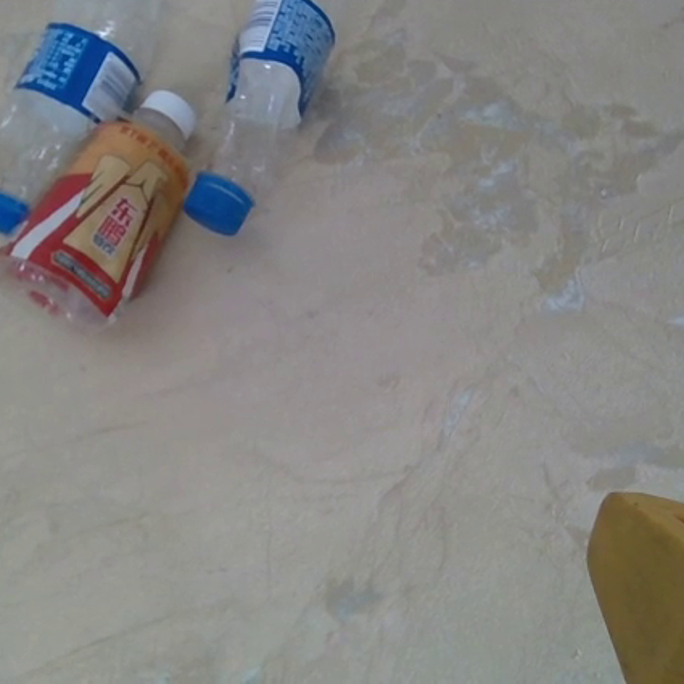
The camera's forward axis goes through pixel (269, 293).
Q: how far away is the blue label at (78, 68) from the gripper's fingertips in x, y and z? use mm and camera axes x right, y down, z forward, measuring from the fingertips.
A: (-100, -151, 233)
